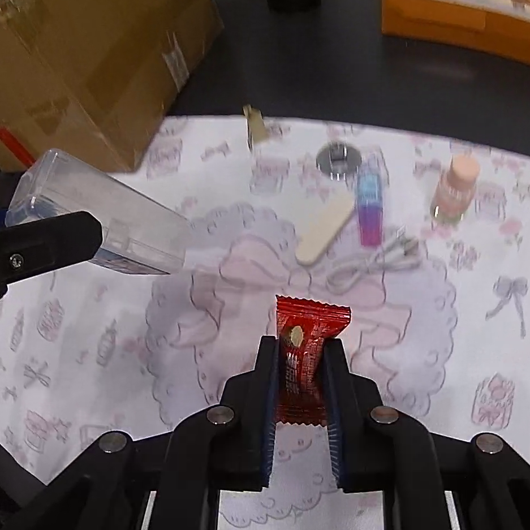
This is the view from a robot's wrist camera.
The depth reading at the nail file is 25.5 cm.
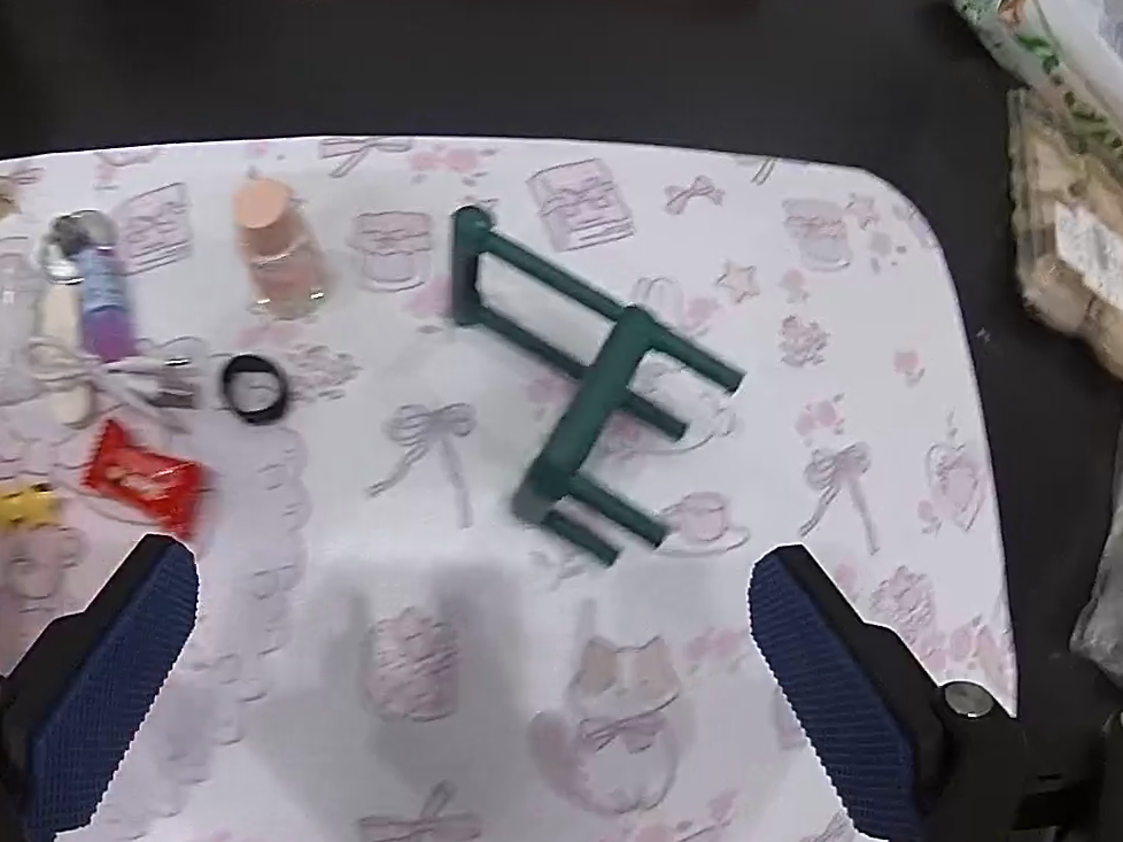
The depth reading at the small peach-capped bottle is 23.1 cm.
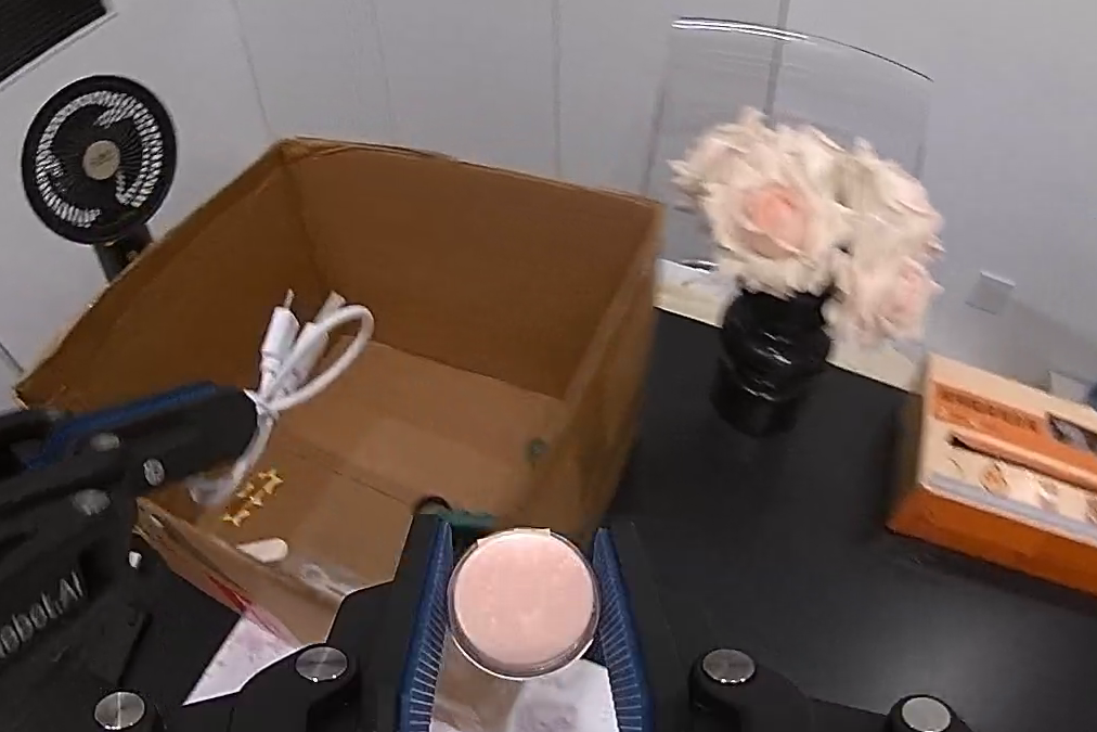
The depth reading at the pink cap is 9.1 cm.
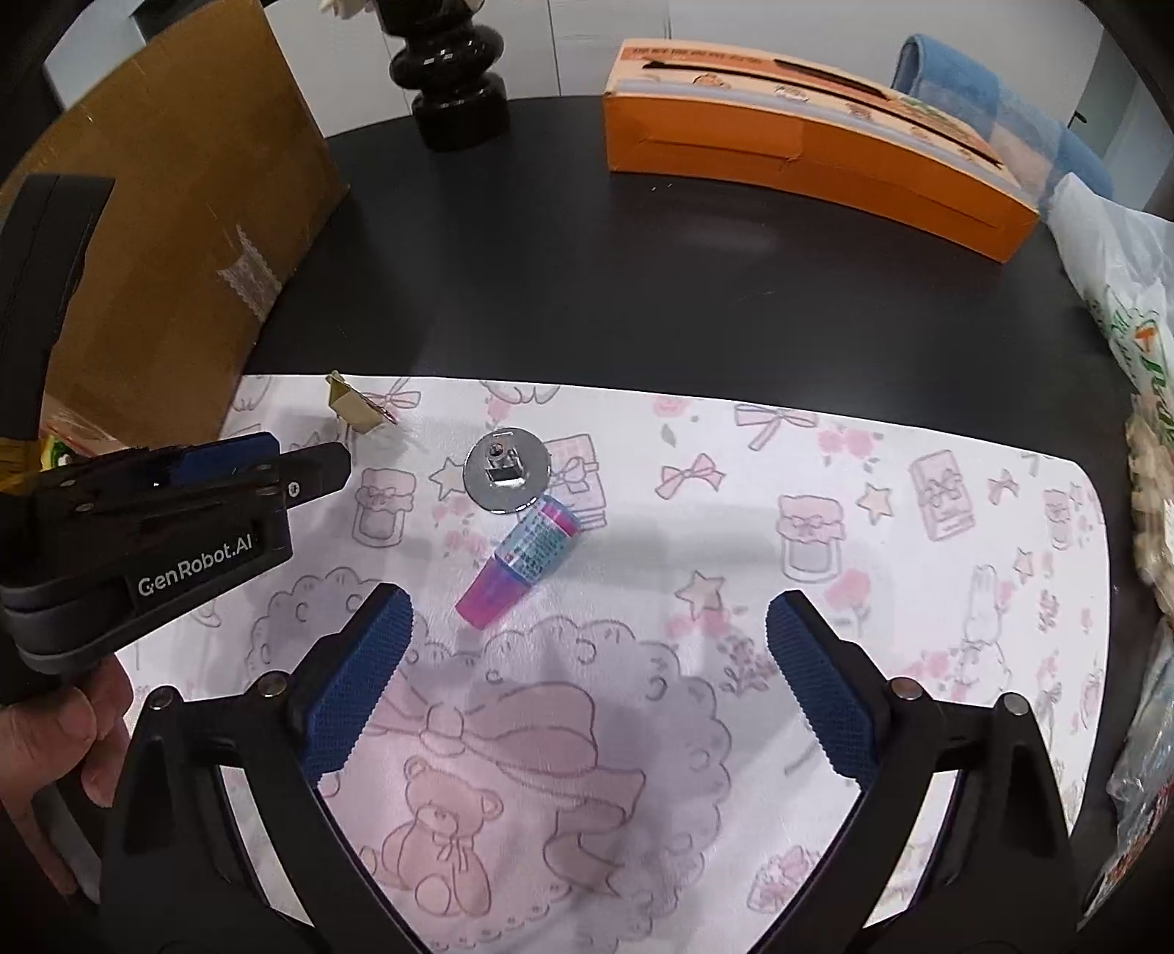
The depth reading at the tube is 16.0 cm.
